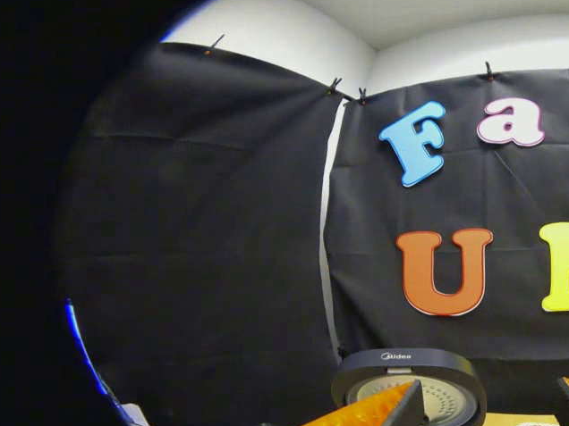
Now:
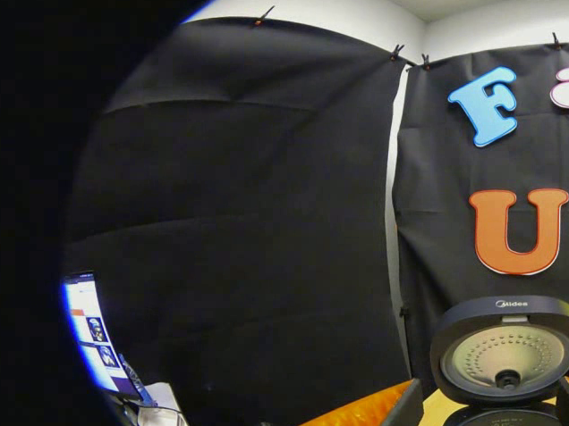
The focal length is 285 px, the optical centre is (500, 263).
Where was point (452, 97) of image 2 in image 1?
[383, 135]
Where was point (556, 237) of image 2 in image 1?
[481, 277]
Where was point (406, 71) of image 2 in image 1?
[343, 106]
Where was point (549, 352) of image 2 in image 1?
[450, 398]
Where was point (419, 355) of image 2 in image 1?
hidden
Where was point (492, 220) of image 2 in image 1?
[418, 262]
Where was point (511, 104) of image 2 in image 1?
[438, 142]
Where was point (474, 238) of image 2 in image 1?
[402, 281]
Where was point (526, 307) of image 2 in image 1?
[409, 360]
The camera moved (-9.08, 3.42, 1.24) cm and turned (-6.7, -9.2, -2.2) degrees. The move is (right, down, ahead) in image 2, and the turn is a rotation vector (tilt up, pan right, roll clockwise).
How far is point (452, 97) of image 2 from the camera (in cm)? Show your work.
In image 1: (383, 135)
Lens distortion: too large to triangulate
Estimated depth ≈ 89.8 cm
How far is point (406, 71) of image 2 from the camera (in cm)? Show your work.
In image 1: (343, 106)
Lens distortion: too large to triangulate
Estimated depth ≈ 91.0 cm
